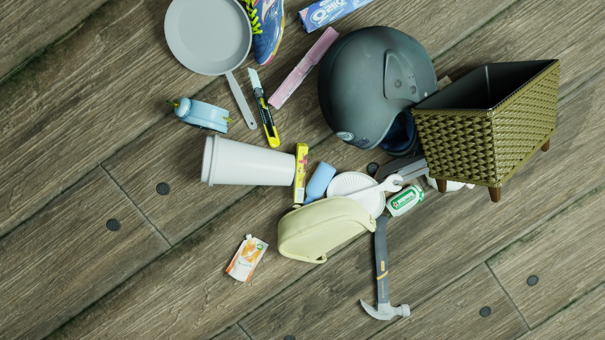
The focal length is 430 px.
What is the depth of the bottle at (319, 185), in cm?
114.2
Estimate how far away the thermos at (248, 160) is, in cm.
108.3
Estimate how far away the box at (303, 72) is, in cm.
105.1
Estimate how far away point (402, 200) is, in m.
1.141
